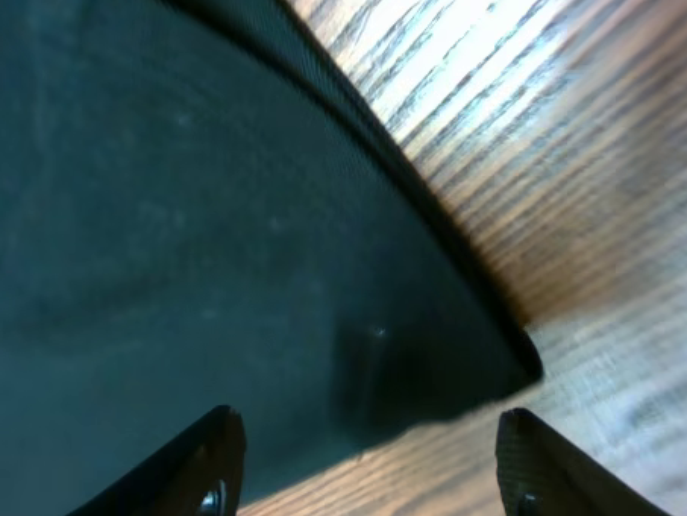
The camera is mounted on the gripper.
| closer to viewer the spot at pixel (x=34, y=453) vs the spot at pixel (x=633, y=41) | the spot at pixel (x=633, y=41) |
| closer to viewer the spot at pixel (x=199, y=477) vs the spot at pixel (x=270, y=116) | the spot at pixel (x=199, y=477) |
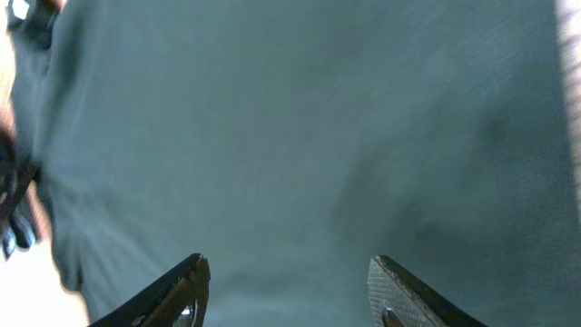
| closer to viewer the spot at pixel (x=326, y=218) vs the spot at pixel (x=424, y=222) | the spot at pixel (x=424, y=222) |
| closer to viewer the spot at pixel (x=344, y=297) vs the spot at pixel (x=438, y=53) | the spot at pixel (x=438, y=53) |
